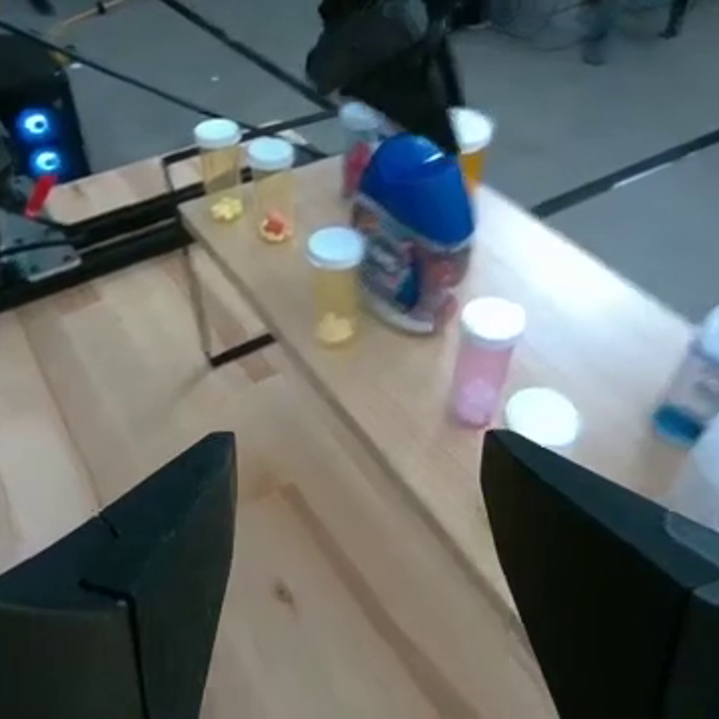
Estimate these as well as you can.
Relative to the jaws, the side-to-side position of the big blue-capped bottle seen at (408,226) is 3.3 centimetres right.
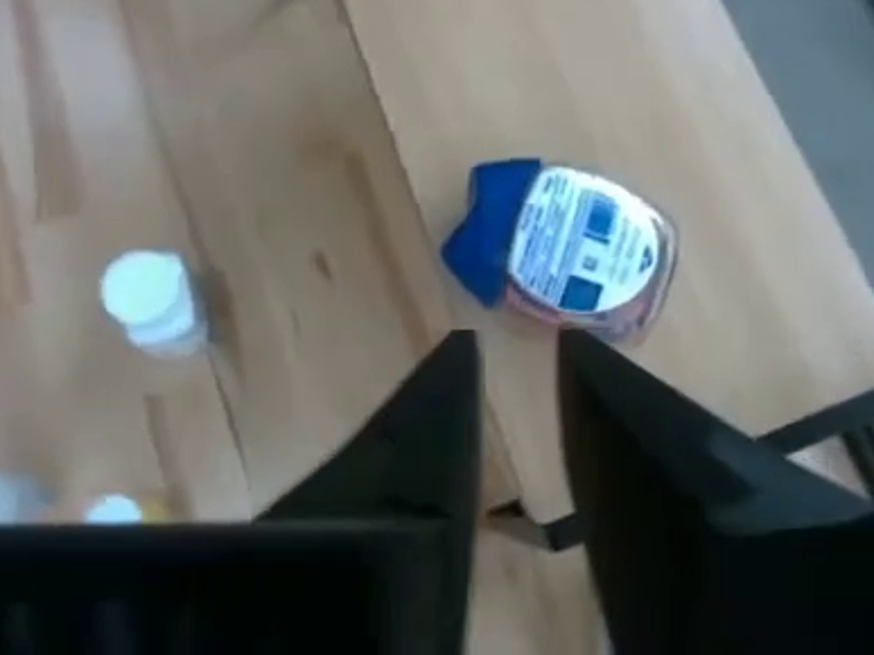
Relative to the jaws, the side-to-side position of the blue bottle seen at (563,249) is 3.0 centimetres right.
